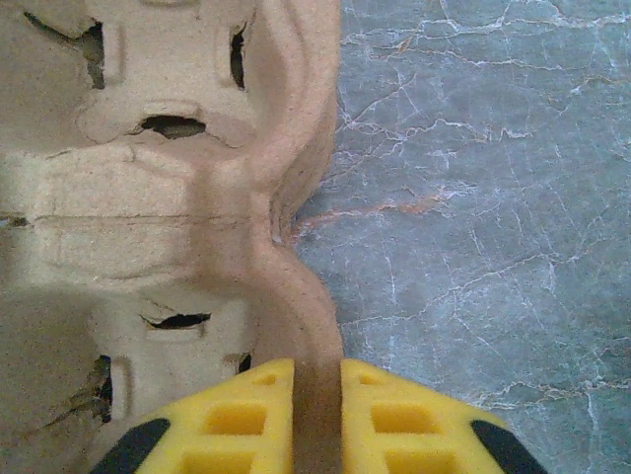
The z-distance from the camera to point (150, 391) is 5 inches.
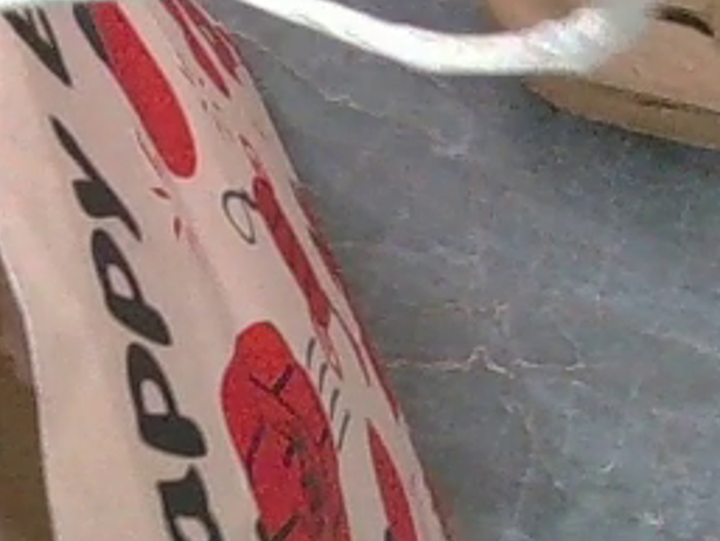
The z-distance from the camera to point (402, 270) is 14 inches.
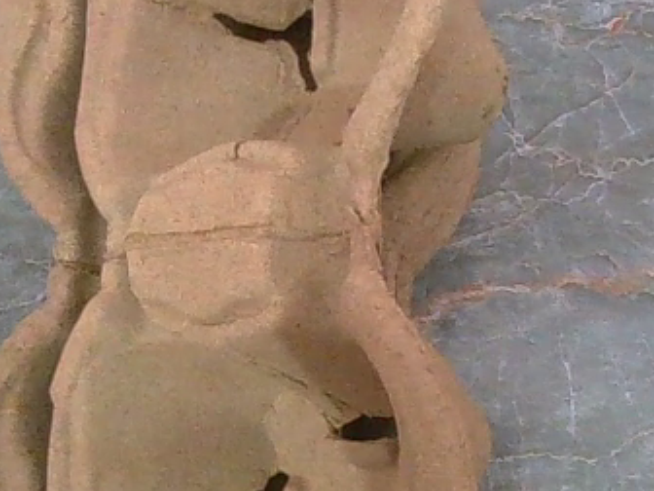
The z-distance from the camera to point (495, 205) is 10 inches.
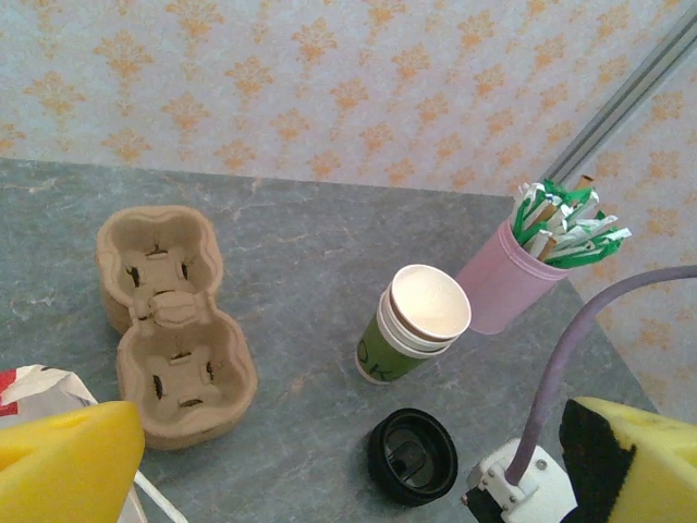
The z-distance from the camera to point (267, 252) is 23 inches.
